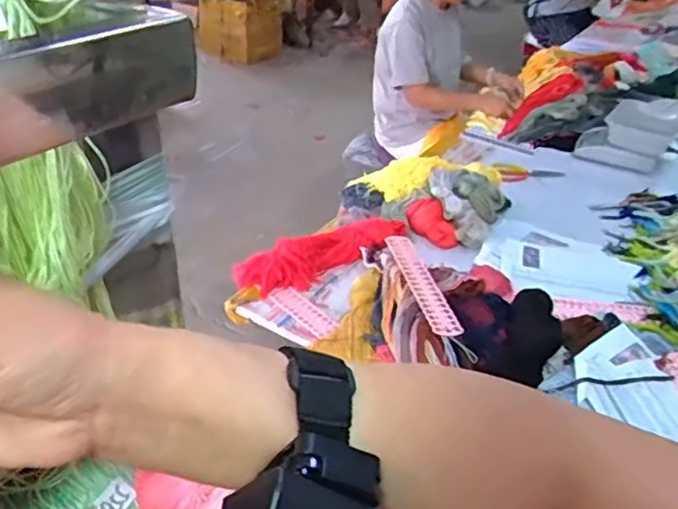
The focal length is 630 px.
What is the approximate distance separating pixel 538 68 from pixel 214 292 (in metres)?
1.281

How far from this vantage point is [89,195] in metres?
0.285

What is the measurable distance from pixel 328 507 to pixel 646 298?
3.992ft

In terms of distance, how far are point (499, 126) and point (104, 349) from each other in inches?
72.90

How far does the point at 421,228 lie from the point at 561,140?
2.060 ft

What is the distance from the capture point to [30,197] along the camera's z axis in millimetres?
267

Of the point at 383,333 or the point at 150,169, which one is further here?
the point at 383,333

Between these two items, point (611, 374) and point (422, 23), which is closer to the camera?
point (611, 374)

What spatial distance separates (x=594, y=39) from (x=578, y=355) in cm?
160.9

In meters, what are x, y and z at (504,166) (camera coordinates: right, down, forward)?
(0.446, -0.237, 1.707)

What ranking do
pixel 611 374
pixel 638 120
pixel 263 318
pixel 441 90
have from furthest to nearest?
pixel 441 90, pixel 638 120, pixel 263 318, pixel 611 374

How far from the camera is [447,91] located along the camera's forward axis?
2.010 metres

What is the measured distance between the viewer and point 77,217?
0.924 feet

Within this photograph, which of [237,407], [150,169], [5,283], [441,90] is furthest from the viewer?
[441,90]

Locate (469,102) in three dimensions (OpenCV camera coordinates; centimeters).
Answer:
(41.6, -48.4, 201.1)

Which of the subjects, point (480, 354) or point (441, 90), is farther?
point (441, 90)

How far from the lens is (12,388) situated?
0.193 m

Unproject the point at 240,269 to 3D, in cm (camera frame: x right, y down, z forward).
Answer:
(-21.8, 3.4, 137.4)

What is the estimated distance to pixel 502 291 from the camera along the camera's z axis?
125.2cm

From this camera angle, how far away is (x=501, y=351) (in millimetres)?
1122

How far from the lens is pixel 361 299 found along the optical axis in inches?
48.04

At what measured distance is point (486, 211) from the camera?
4.879 ft

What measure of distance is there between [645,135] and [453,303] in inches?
39.93
